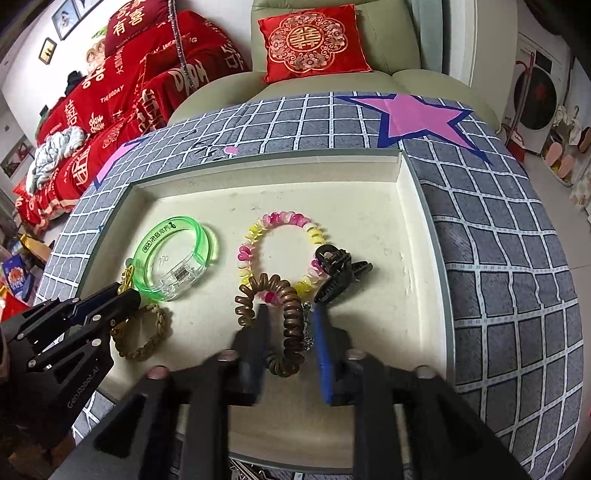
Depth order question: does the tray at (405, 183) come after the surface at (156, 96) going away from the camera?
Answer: no
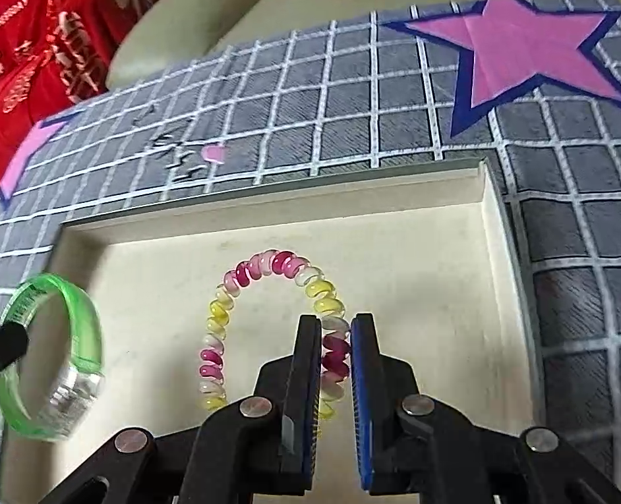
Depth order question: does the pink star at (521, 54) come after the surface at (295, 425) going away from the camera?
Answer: yes
